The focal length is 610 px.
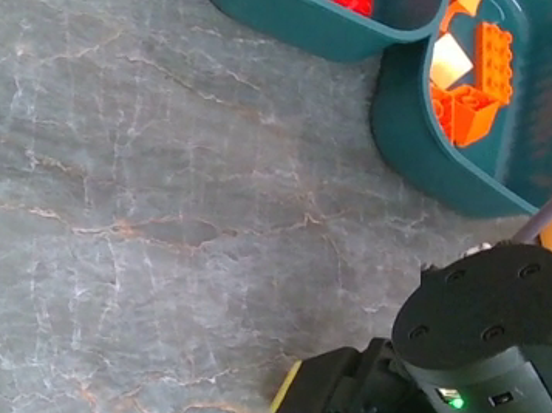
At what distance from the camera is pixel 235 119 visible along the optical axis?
38.2 centimetres

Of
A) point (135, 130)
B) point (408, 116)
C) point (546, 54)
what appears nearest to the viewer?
point (135, 130)

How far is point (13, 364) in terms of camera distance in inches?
11.11

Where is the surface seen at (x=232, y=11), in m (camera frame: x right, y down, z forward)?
(-0.026, -0.116, 0.380)

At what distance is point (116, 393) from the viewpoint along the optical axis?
30.6cm

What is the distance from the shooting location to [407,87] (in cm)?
39.8

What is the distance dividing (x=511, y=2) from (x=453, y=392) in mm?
470

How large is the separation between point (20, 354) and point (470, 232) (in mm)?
342

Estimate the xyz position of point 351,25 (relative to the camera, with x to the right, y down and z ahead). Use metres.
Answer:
(0.043, -0.103, 0.363)

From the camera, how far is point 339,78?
17.25 inches

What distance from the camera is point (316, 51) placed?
0.411 metres

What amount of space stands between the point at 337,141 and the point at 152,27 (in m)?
0.143

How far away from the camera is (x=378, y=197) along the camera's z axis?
1.424 feet

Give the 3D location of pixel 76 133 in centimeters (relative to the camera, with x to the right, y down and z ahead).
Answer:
(-10.6, -3.8, 32.5)

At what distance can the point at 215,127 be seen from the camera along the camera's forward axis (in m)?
0.373

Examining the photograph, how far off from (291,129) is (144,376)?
18.5 centimetres

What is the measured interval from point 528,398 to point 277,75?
287 mm

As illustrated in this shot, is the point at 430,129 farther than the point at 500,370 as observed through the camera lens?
Yes

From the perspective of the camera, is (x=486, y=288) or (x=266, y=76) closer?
(x=486, y=288)

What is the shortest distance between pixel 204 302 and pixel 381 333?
0.134 m

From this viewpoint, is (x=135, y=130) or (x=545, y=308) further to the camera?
(x=135, y=130)

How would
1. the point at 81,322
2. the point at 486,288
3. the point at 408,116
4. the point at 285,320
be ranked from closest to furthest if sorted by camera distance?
the point at 486,288 → the point at 81,322 → the point at 285,320 → the point at 408,116

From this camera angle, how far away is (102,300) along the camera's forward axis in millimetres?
313
